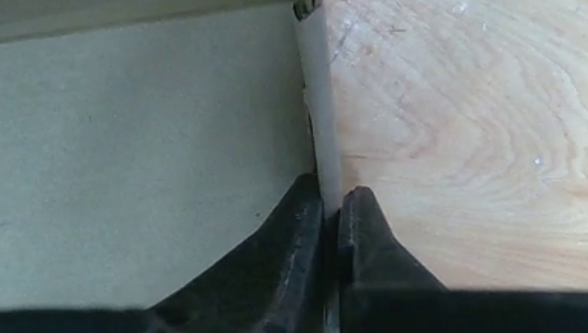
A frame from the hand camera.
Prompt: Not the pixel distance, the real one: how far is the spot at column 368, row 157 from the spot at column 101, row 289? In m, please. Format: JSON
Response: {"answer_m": 0.069}

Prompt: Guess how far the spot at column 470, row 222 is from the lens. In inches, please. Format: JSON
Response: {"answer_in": 6.4}

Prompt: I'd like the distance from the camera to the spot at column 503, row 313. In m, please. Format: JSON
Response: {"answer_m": 0.033}

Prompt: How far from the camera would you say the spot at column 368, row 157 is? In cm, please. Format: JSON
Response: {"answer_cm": 15.3}

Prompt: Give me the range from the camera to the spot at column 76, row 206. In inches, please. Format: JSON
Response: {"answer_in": 5.9}

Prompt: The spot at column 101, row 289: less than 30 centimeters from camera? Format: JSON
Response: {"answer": true}

